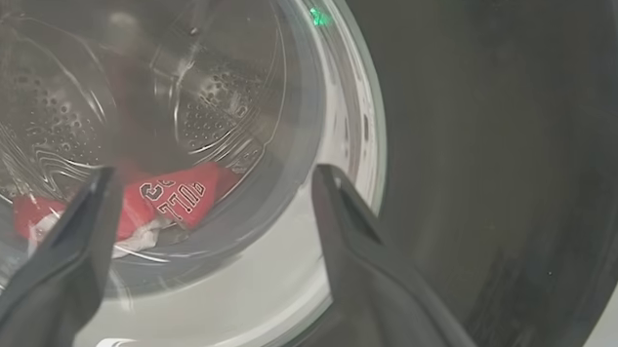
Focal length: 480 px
Compute the norm of the vector from the red clothes @ (177, 196) to the spot at (250, 207). In centimeters, please. Leave out the unit.
=> 6.9
Range to the spot at (281, 197) in centimeters? Leave out the unit.
=> 36.6
I'd like the distance from the camera to the red clothes @ (177, 196). In centimeters, please. Leave out the unit.
=> 40.3
